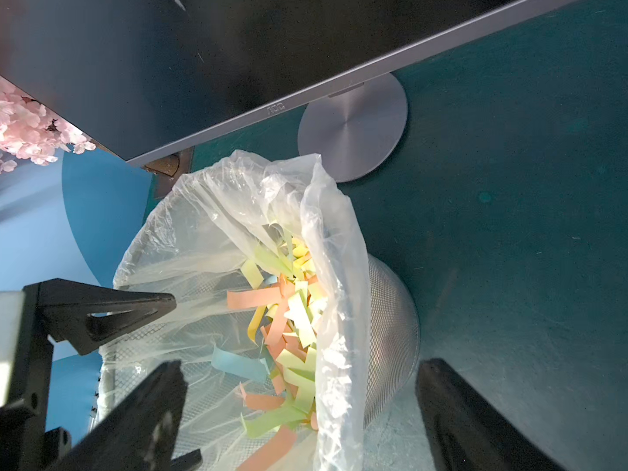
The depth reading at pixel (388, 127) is 0.45 meters.
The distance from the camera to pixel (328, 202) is 0.18 meters.
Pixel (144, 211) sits 0.82 meters from the camera.
